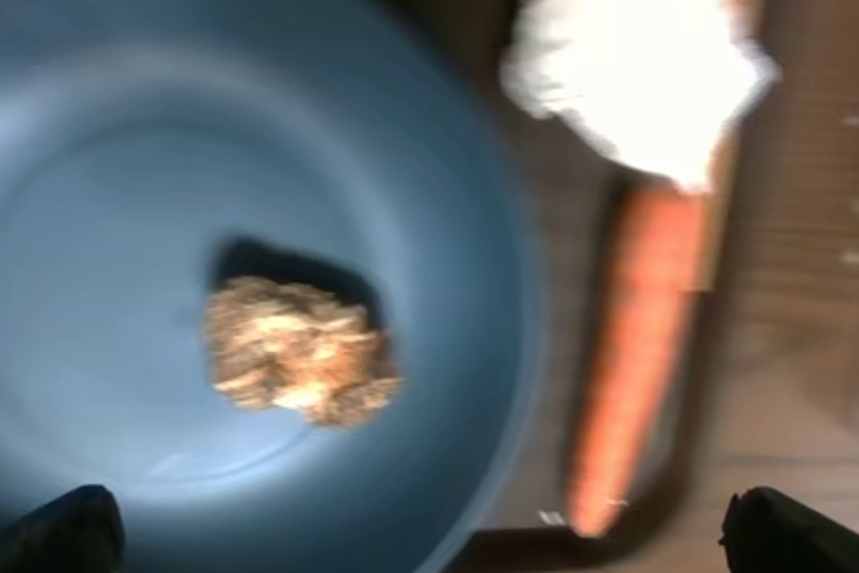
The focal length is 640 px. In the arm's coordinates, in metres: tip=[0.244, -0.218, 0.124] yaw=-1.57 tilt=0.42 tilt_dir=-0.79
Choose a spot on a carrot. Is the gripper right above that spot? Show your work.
Carrot: at (658, 234)
Going straight down, the gripper lands at: (319, 351)
Error right in the picture ~ 0.116 m
Error up in the picture ~ 0.035 m
Picture right, in the arm's axes = (cos(yaw), sin(yaw)) = (cos(-1.57), sin(-1.57)) = (0.001, -1.000)
Picture up, in the arm's axes = (-sin(yaw), cos(yaw)) = (1.000, 0.001)
Move = error right * picture right + error up * picture up = 0.116 * (0.001, -1.000) + 0.035 * (1.000, 0.001) = (0.035, -0.116) m
Target = tip + move = (0.244, -0.218) + (0.035, -0.116) = (0.279, -0.334) m
Distance to move = sqrt(0.035**2 + (-0.116)**2) = 0.121 m
Lined up (within 0.02 m)? 0.121 >= 0.02, so no
